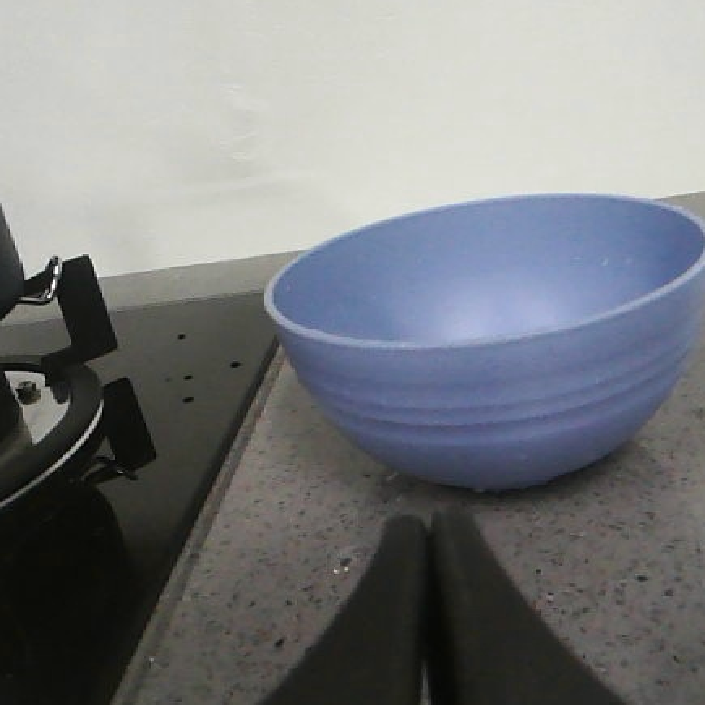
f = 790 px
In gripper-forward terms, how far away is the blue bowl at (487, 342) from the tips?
10 cm

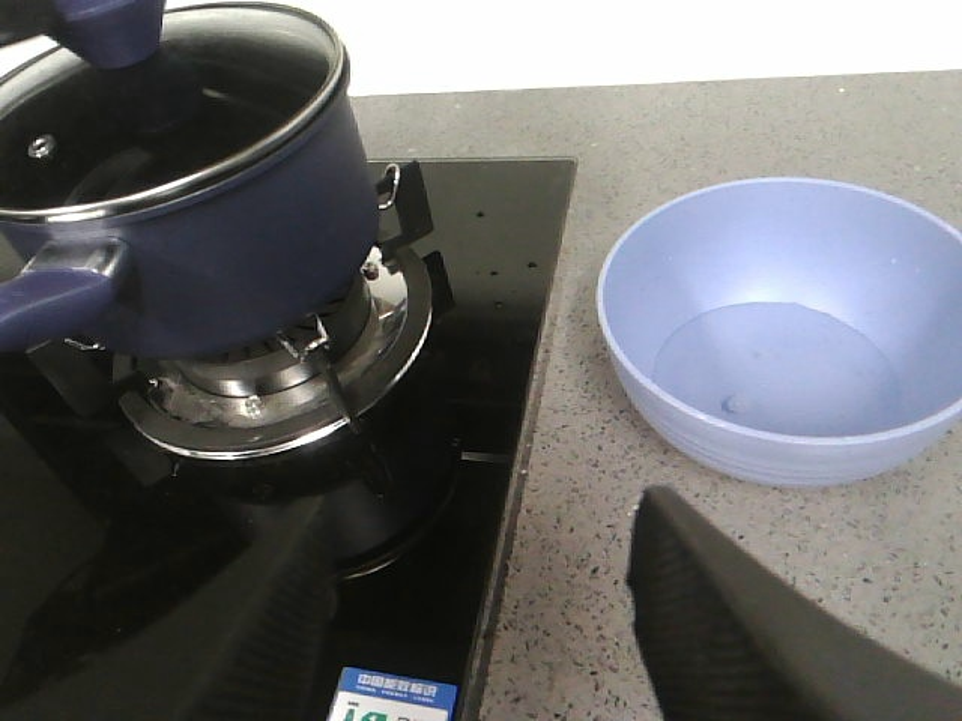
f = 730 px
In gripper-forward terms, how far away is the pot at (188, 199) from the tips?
17 cm

